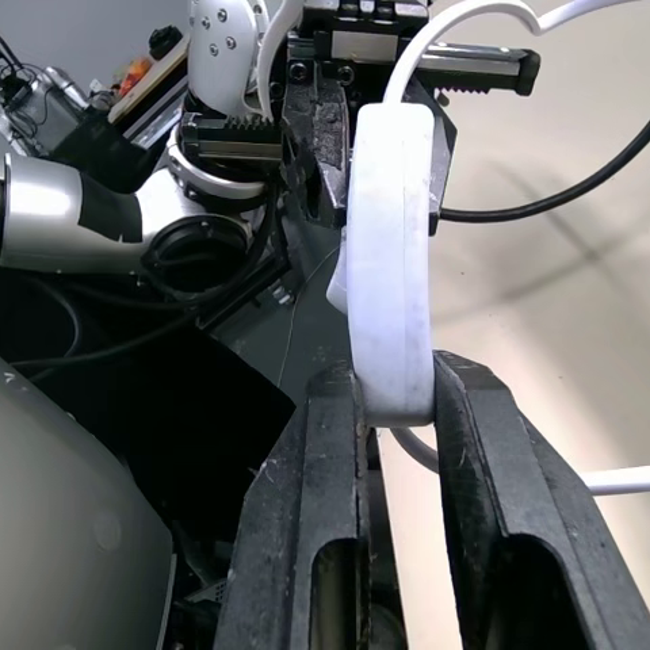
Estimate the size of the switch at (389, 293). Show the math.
Actual size ≈ 5.7 cm
Edge pixels: (389, 425), (391, 105)
Size in pixels = √((391 − 389)² + (425 − 105)²) = 320 px
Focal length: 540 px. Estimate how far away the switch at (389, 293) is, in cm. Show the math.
Distance = focal length × actual size / size in pixels = 540 × 5.7 / 320 = 9.6 cm
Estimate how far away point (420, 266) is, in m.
0.093
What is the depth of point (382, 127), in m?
0.095
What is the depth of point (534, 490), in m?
0.063
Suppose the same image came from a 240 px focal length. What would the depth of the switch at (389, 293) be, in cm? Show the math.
Distance = focal length × actual size / size in pixels = 240 × 5.7 / 320 = 4.3 cm
